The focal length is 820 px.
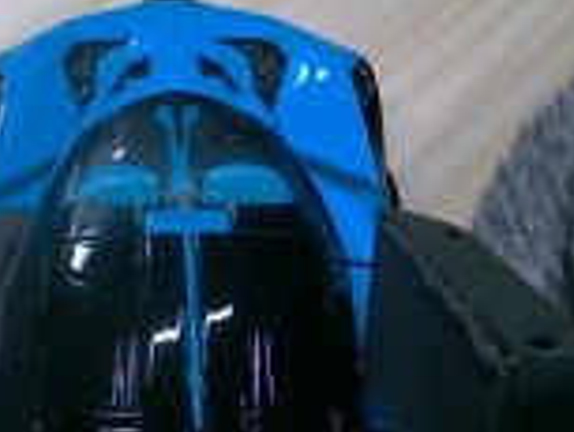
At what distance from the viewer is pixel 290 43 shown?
0.137m

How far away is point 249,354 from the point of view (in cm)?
8.8

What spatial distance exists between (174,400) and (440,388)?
2.6 cm

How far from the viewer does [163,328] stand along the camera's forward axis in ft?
0.285

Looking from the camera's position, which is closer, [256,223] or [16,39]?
[256,223]

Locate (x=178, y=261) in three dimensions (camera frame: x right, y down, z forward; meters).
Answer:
(-0.012, 0.005, 0.090)

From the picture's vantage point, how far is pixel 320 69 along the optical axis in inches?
5.13

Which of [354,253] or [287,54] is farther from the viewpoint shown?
[287,54]

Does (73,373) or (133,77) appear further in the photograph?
(133,77)

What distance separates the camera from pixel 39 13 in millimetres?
169

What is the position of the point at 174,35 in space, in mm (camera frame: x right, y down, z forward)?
(-19, -30, 135)

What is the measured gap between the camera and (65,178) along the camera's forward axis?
0.105 m

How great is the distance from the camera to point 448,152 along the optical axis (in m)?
0.166

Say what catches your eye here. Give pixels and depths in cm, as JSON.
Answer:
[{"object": "blue toy car", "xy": [185, 170], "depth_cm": 11.0}]

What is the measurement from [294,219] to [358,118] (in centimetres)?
2.6

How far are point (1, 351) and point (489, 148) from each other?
0.389ft

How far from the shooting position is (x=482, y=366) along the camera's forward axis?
0.074m
